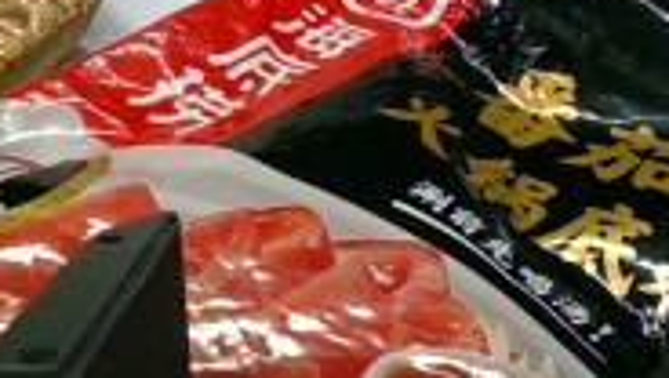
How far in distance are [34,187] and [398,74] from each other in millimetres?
75

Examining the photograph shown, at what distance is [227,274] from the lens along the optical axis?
0.114m

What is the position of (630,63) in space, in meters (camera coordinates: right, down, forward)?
(0.063, -0.027, 0.167)

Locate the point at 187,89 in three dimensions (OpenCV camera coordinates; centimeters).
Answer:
(-2.9, -2.0, 15.7)

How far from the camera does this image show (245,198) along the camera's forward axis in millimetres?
126

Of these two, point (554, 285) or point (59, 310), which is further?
point (554, 285)

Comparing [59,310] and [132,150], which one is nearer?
[59,310]

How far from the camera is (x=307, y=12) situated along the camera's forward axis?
183 mm

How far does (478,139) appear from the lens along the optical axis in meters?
0.155

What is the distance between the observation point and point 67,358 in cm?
6.2

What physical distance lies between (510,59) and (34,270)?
110 millimetres

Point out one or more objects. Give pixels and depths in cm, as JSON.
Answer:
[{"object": "red packet", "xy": [354, 245], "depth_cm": 12.2}]

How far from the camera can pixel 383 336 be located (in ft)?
0.359

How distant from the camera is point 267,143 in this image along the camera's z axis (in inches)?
5.46

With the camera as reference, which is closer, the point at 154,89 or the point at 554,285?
the point at 554,285

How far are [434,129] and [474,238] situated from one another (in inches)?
1.21

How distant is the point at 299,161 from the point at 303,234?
1.8 centimetres

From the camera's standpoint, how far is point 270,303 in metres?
0.111
